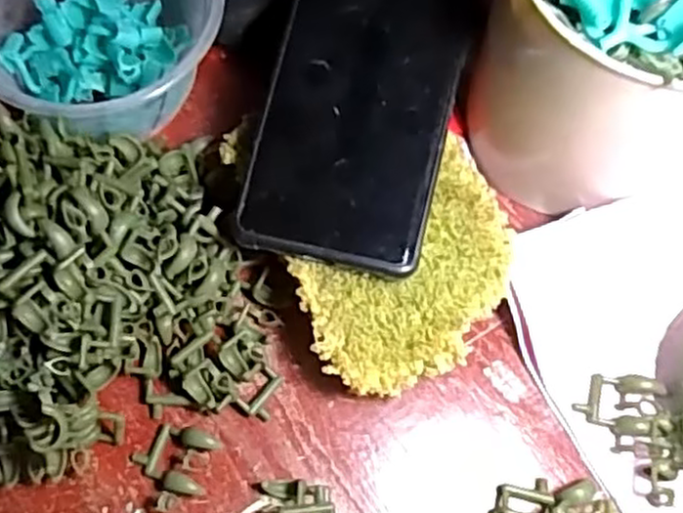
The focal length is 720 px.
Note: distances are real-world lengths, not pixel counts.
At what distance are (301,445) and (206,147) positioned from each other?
144 millimetres

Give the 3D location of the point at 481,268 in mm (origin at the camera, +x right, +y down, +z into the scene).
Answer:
(57, 5, 308)

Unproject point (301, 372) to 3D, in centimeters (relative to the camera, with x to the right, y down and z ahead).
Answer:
(-1.9, 5.2, 31.6)

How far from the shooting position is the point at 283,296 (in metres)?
0.322

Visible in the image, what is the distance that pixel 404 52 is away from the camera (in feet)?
1.004

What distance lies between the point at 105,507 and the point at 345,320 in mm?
126

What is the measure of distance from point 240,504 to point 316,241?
0.114 m

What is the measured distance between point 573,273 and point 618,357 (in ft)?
0.141

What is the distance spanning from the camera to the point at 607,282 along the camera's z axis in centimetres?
33.6

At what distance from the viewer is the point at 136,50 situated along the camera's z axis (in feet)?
1.084

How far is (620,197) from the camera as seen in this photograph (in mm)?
340

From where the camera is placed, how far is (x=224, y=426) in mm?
304

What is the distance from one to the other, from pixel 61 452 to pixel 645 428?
0.240 meters

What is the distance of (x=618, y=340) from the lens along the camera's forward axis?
33.5cm

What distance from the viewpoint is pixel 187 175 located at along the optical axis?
32.6 cm

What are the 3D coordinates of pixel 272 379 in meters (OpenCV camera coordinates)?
(-0.031, 0.054, 0.310)

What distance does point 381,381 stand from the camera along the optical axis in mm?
290

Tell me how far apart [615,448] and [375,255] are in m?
0.135
